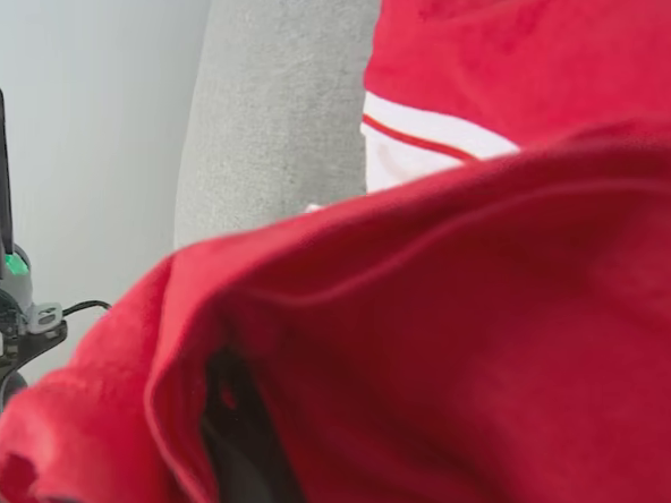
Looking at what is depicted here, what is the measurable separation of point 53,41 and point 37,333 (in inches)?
18.88

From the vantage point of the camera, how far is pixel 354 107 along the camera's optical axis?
11.11 inches

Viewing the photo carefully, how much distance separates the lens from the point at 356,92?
0.28 m

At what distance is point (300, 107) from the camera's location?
0.33 metres

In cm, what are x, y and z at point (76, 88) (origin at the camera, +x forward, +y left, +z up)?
(60.7, 29.3, 19.2)

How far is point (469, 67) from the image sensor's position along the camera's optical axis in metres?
0.21

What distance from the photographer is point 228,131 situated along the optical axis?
16.60 inches

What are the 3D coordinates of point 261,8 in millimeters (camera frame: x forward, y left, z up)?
(399, 52, 168)

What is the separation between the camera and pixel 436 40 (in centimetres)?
22.3

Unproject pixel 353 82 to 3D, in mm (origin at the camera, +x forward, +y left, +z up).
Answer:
(284, -7, 80)

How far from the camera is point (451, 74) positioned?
216 mm

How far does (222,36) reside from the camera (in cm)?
46.3

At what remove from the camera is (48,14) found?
572 millimetres

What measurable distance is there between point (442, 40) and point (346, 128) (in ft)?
0.24
